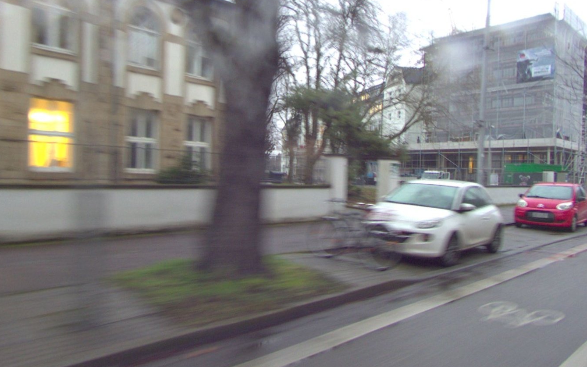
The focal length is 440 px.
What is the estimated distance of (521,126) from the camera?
59.3 m

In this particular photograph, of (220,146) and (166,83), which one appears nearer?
(220,146)

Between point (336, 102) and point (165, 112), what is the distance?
9.71m

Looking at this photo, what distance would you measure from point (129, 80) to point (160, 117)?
5.58ft

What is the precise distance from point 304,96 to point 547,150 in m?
47.8

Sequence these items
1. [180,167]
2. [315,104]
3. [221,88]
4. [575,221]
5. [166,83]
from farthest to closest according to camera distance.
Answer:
1. [315,104]
2. [166,83]
3. [575,221]
4. [180,167]
5. [221,88]

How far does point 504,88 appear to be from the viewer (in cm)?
6040

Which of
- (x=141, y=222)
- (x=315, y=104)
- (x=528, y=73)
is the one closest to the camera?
(x=141, y=222)

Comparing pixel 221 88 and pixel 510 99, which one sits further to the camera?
pixel 510 99

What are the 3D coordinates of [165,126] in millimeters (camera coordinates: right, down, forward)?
(-4775, -2063, 15726)

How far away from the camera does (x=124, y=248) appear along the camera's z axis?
829 cm

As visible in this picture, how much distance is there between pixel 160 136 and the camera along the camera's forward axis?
51.3 feet

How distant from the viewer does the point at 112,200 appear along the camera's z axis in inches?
326

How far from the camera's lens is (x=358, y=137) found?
70.5ft

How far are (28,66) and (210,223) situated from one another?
1049cm

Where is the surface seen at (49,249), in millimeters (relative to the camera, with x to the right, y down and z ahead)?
(-4164, 1087, 7032)

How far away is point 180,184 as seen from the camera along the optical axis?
9.29 meters

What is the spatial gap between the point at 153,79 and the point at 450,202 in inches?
446

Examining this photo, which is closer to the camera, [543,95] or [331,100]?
[331,100]

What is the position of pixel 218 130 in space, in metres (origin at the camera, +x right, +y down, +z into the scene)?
(-0.95, -0.64, 5.42)

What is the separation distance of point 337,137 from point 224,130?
15647 millimetres

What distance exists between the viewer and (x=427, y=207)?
829cm

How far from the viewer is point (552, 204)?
14.5 metres
